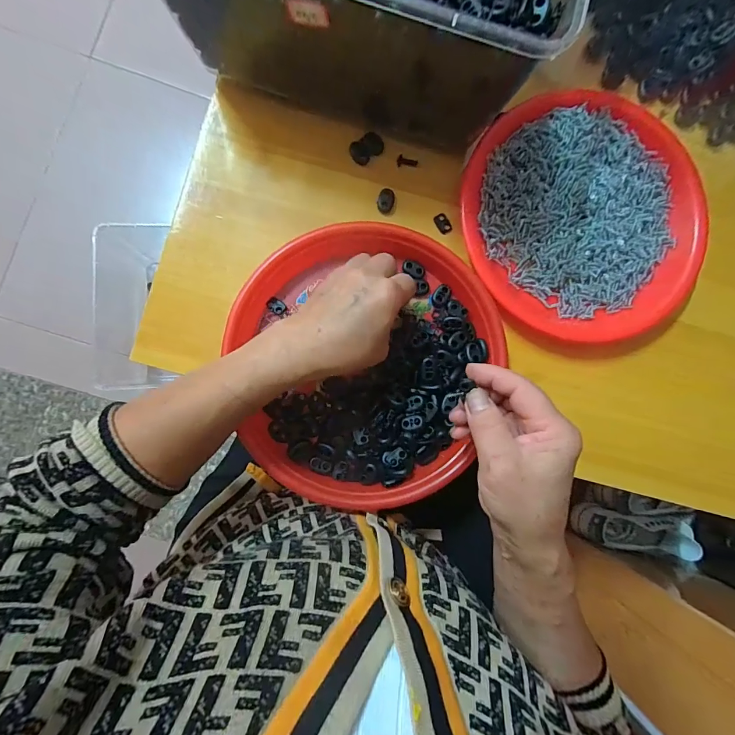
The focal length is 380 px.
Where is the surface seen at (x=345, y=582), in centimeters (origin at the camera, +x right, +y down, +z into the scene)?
(-1.3, 12.7, 22.3)

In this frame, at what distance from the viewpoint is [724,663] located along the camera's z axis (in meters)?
0.478

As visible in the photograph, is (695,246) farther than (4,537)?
Yes

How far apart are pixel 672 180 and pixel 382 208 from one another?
278 millimetres

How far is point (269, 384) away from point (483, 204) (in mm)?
257

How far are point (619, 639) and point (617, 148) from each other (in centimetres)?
71.3

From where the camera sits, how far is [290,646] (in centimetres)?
18.6

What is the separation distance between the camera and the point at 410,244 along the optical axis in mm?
333

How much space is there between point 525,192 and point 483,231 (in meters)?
0.055

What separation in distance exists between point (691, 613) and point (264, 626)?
0.641 meters

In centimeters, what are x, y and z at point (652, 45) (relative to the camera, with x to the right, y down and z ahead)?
(27.6, -31.2, 36.8)

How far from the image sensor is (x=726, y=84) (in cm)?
36.8

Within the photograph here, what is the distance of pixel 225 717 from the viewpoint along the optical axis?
155mm

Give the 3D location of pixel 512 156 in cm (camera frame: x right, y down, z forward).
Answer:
(13.3, -19.4, 34.9)

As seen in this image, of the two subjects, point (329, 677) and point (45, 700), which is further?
point (329, 677)

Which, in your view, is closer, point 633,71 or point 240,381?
point 240,381

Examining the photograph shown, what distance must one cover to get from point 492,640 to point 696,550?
75.2 centimetres

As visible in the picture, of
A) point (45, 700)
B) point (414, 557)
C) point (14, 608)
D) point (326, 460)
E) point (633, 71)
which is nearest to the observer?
point (45, 700)

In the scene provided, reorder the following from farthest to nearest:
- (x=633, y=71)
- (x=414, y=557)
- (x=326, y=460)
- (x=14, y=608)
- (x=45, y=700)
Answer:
(x=633, y=71)
(x=326, y=460)
(x=414, y=557)
(x=14, y=608)
(x=45, y=700)

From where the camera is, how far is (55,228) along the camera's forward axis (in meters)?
1.075

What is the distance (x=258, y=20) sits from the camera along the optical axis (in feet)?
1.042

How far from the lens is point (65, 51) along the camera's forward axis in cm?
155.8

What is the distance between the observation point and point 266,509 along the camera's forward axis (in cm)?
35.7
